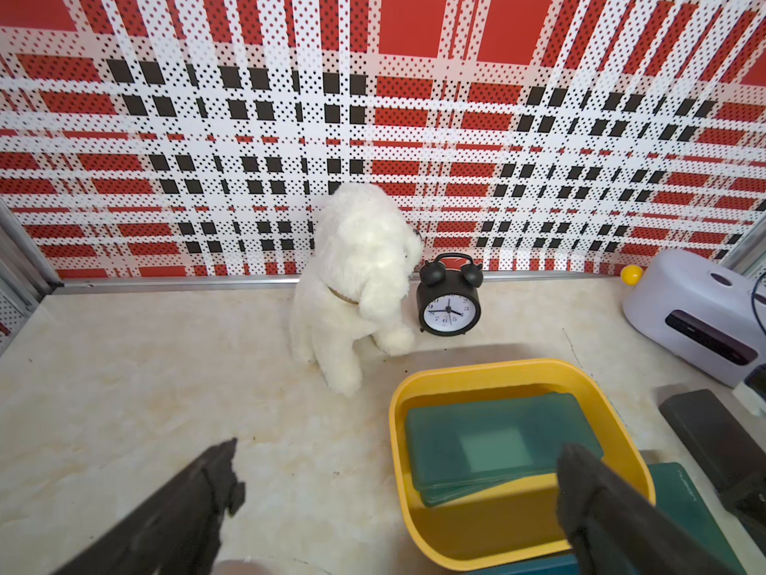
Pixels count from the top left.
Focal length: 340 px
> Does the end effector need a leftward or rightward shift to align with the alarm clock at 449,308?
right
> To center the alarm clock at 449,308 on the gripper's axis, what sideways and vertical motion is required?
0.079 m to the right, 0.168 m down
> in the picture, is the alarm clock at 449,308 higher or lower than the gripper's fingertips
higher
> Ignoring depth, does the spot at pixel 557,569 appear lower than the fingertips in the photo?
yep
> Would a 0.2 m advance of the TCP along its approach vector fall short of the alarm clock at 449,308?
yep
